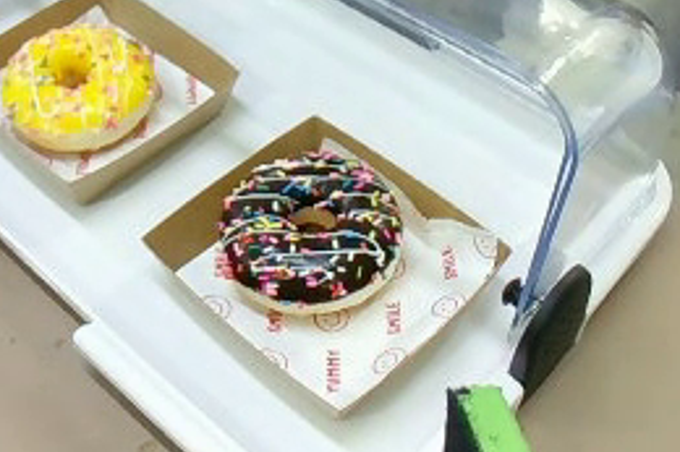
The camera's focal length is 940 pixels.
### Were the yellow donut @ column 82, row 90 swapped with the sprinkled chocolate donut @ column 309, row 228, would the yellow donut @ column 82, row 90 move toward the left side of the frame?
no

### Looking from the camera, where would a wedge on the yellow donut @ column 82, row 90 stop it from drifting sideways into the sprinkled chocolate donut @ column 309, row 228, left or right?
right

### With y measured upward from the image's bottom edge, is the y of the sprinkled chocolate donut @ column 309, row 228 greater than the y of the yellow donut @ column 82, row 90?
no

